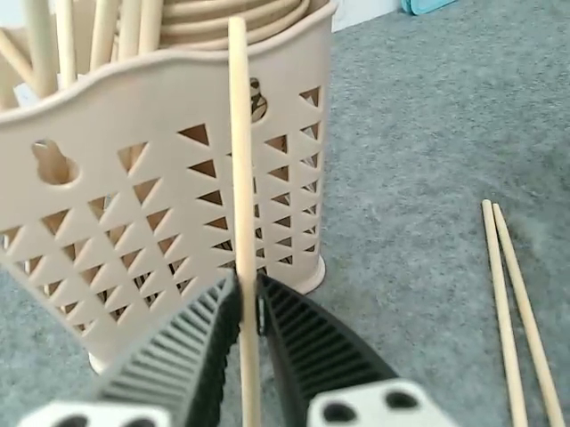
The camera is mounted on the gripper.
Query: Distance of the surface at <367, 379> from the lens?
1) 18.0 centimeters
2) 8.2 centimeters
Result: 2
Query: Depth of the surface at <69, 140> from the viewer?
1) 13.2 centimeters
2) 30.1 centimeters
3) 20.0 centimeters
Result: 1
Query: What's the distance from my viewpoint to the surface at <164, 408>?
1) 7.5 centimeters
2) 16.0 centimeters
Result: 1
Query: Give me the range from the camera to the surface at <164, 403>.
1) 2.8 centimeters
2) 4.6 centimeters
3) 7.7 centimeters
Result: 3
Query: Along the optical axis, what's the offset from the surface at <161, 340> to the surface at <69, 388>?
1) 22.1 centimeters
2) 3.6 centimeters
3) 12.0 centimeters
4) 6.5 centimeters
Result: 3
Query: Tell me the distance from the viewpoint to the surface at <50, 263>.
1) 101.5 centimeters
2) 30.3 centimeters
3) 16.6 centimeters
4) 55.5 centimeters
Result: 3
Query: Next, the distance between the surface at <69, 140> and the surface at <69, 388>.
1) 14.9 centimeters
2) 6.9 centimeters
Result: 1
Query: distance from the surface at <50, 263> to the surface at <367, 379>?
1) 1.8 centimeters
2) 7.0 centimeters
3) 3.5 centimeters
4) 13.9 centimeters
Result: 4
